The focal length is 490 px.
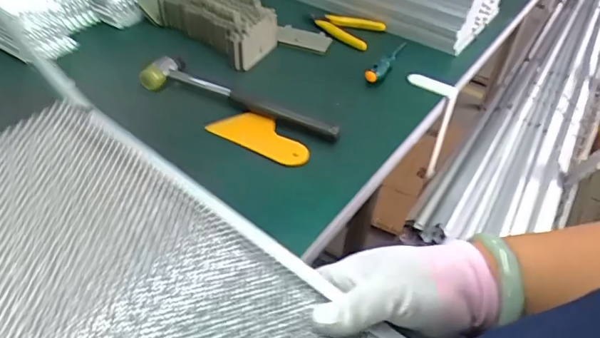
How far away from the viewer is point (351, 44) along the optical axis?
0.68 m

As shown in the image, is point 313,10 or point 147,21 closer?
point 147,21

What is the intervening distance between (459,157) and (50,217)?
536mm

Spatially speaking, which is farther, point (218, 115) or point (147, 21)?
point (147, 21)

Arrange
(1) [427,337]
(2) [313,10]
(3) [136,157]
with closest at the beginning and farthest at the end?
(1) [427,337], (3) [136,157], (2) [313,10]

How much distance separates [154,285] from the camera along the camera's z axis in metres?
0.33

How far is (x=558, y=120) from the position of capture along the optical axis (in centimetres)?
82.2

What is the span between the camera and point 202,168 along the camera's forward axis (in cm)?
62.9

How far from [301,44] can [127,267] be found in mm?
431

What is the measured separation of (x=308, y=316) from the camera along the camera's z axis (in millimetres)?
318

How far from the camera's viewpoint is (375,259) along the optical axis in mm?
337

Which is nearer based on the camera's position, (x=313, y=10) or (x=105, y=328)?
(x=105, y=328)

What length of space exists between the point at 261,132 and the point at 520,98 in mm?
522

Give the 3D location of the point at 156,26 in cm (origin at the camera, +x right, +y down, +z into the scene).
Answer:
(-19.9, -19.8, 68.5)

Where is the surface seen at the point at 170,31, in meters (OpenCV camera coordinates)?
(-0.178, -0.188, 0.676)

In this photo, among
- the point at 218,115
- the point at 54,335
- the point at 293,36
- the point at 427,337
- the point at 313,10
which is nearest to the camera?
the point at 54,335

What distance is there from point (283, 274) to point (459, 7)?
471 mm

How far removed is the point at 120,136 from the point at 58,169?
5.4 centimetres

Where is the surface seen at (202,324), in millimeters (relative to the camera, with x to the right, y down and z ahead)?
(-64, 101, 322)

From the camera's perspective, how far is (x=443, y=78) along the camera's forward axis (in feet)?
2.83

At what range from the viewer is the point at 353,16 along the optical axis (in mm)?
722

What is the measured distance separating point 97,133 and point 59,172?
0.144 feet

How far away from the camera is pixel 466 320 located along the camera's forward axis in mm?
322
